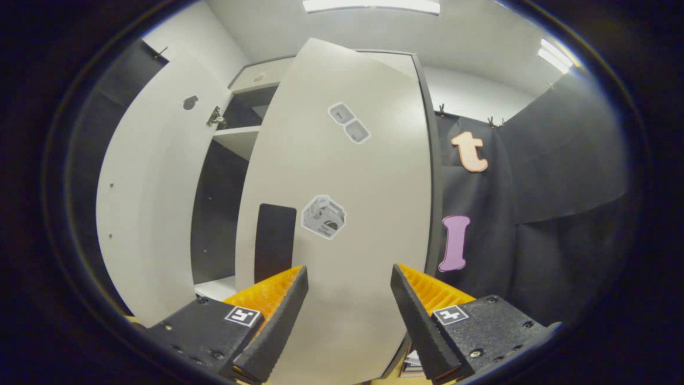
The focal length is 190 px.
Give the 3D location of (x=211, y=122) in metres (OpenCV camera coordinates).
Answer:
(-0.330, -0.201, 0.356)

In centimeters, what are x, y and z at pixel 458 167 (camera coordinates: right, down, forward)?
(54.7, -13.1, 74.9)

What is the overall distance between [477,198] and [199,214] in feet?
3.41

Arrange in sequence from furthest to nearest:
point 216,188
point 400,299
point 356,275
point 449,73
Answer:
point 449,73
point 216,188
point 356,275
point 400,299

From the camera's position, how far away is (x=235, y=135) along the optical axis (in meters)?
0.37

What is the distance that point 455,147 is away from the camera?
31.13 inches

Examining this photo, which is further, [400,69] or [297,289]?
[400,69]

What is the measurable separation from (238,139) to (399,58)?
476 mm

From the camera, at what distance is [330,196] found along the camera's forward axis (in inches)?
9.51

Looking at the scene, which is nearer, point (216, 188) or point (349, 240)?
point (349, 240)

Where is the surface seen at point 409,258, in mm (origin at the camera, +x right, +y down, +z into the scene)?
(96, 108, 242)

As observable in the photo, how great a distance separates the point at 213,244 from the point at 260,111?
19.15 inches

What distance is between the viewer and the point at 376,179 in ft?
0.83

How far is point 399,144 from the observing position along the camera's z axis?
0.27m

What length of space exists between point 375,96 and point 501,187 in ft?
2.82

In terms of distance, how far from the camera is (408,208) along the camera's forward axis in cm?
25.4

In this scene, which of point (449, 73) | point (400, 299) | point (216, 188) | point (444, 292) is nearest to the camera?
point (444, 292)

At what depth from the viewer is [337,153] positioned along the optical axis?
0.824 ft

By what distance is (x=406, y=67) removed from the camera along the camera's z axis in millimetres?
332

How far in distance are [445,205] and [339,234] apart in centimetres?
66.4

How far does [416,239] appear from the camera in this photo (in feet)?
0.81

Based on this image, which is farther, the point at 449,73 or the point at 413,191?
the point at 449,73

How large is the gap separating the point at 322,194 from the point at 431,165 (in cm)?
18.1
